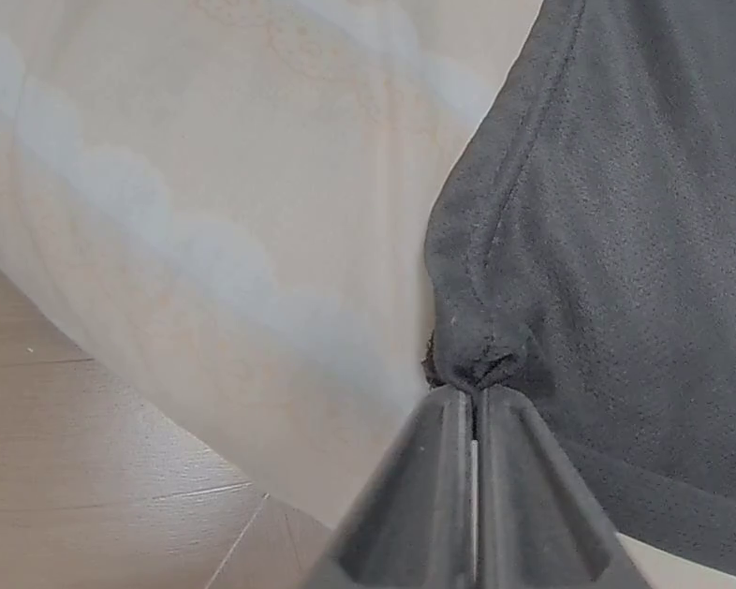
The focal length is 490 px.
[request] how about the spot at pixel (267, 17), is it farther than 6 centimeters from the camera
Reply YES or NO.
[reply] YES
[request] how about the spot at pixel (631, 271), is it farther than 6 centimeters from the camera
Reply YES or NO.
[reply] YES
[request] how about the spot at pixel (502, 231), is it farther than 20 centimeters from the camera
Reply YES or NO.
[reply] NO
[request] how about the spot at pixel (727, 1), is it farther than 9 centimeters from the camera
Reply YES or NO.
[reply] YES
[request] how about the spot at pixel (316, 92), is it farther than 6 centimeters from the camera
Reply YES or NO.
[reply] YES
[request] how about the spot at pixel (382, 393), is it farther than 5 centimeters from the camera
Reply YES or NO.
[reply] YES
